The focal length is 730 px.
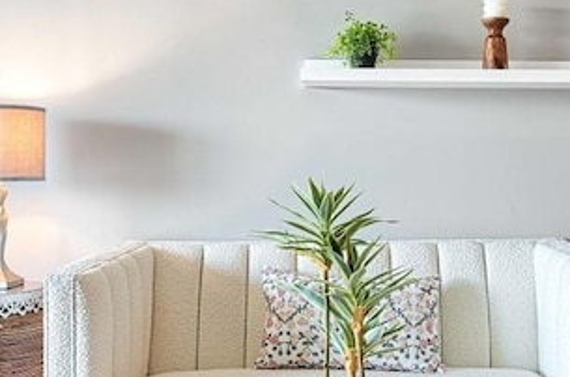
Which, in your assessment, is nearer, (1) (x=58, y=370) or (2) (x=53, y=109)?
(1) (x=58, y=370)

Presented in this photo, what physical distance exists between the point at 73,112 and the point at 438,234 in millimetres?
1378

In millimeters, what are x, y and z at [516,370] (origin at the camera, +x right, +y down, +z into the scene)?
(726, 573, 2248)

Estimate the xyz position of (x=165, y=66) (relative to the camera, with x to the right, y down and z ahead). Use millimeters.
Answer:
(-421, -442, 2712)

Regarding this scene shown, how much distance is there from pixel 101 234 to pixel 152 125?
0.43 meters

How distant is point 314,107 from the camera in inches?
104

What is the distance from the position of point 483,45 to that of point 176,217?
4.13 ft

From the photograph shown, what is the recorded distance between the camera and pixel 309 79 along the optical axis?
2.50m

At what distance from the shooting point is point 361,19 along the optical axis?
262 centimetres

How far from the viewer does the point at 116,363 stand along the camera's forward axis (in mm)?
2093

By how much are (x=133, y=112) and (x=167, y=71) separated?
190 mm

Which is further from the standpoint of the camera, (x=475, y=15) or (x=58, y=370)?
(x=475, y=15)

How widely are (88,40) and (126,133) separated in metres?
0.36

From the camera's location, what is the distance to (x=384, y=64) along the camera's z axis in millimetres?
2523

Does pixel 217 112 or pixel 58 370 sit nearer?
pixel 58 370

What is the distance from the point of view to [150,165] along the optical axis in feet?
8.96

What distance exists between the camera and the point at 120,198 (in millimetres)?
2741

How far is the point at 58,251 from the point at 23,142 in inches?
20.2

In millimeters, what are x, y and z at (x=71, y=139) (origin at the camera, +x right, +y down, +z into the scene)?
(-750, -180, 2758)

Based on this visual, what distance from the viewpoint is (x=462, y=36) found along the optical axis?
2.57 meters

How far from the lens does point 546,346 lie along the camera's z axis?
220 centimetres
